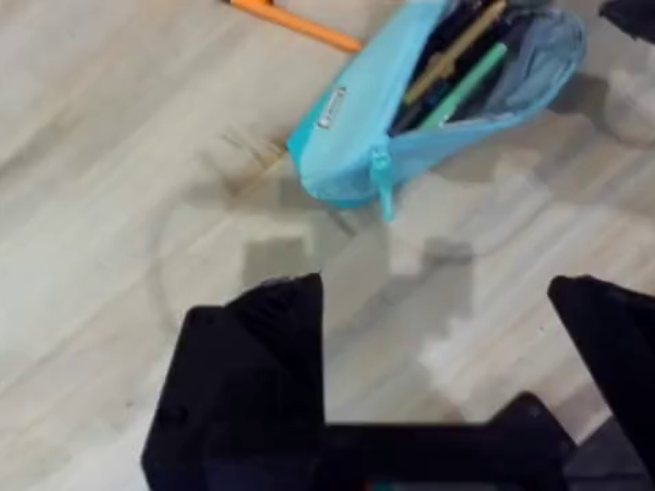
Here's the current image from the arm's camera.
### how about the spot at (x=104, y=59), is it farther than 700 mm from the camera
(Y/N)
N

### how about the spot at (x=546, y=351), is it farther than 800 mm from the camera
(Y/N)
N

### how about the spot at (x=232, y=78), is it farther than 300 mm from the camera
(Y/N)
Y

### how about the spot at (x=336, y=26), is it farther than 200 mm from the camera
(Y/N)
Y

